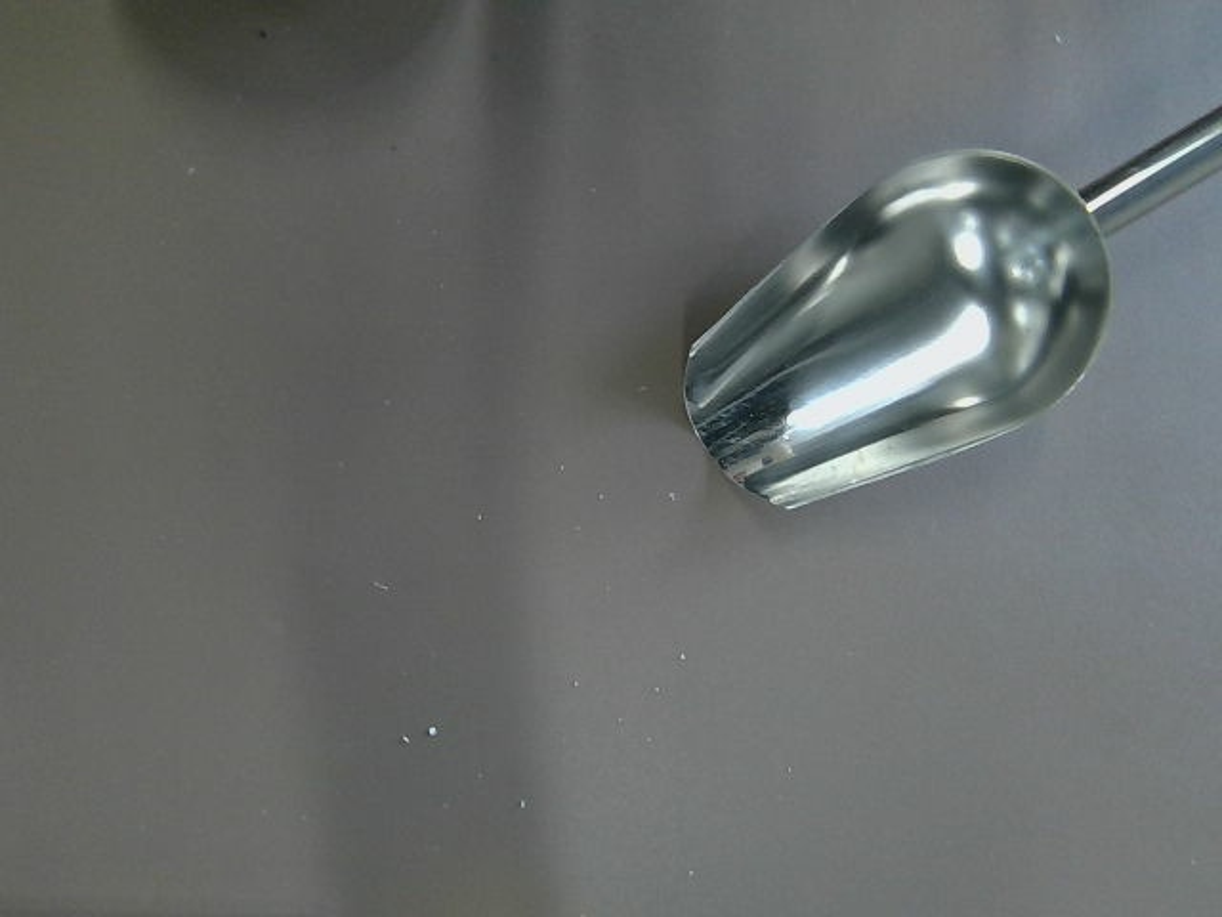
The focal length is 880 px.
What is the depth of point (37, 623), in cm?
34.6
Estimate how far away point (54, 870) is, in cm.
35.1
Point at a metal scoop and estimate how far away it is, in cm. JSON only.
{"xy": [900, 325], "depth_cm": 31.4}
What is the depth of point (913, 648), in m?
0.34
